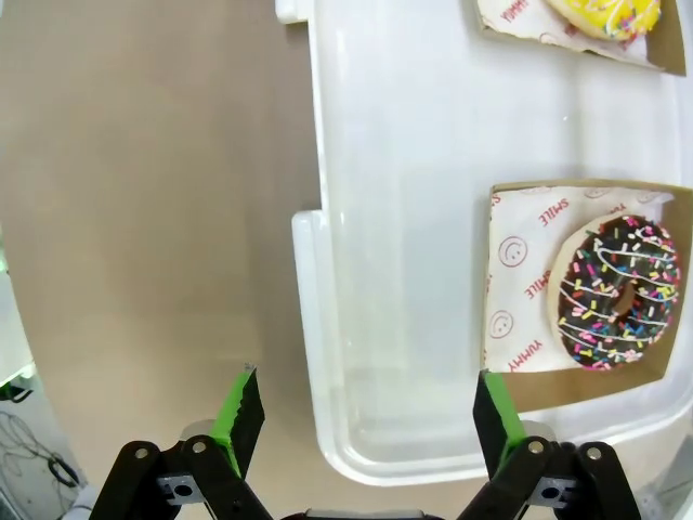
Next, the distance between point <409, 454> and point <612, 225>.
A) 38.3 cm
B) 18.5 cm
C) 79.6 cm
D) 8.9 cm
B
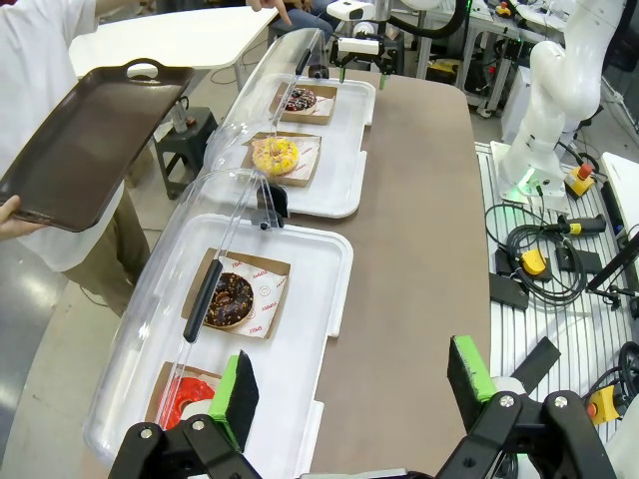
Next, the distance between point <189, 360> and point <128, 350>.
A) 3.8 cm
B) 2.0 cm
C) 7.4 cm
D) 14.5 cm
D
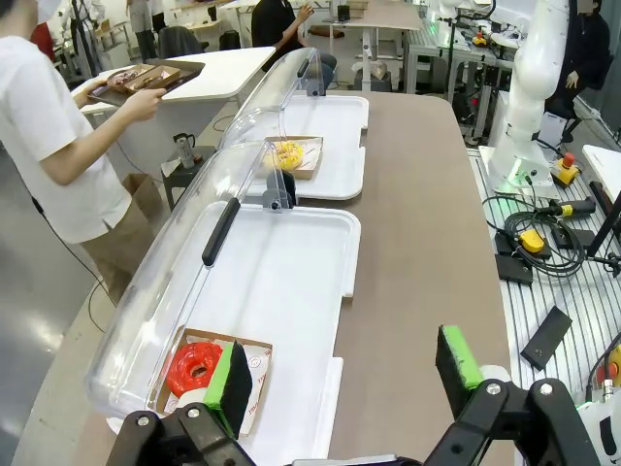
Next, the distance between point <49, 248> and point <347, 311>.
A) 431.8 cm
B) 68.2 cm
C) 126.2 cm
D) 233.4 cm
D
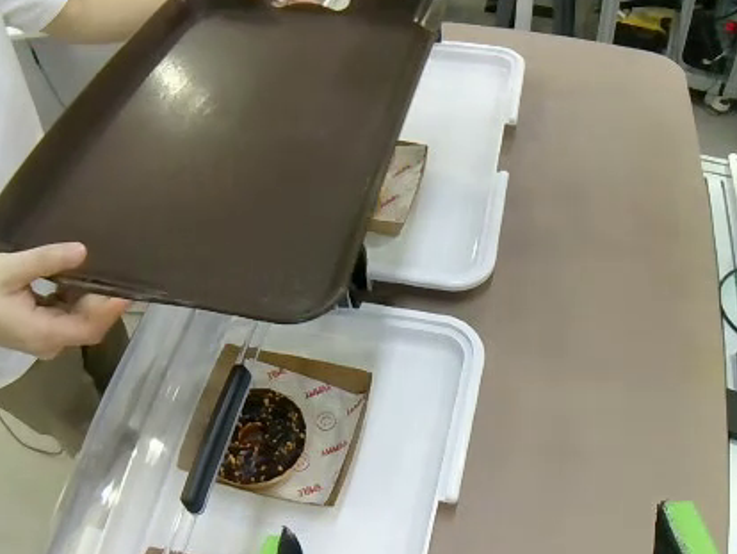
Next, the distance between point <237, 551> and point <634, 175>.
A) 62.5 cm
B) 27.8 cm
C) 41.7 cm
A
